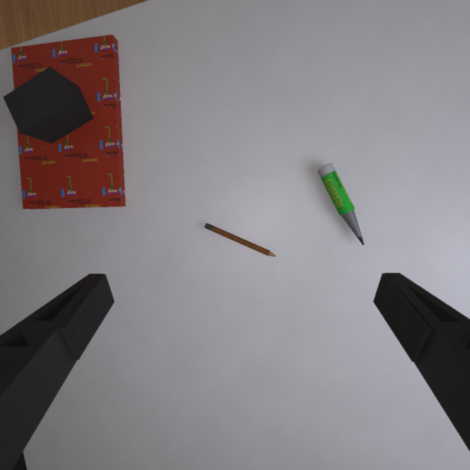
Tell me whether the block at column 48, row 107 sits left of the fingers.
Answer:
Yes.
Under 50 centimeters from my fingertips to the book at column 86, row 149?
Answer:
Yes.
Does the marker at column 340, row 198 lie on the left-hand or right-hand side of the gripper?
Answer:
Right.
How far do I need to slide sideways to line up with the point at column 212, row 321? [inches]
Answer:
Left 1.5 inches.
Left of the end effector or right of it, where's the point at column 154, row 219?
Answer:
Left.
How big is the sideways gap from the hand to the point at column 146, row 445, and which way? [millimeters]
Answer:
Left 138 millimeters.
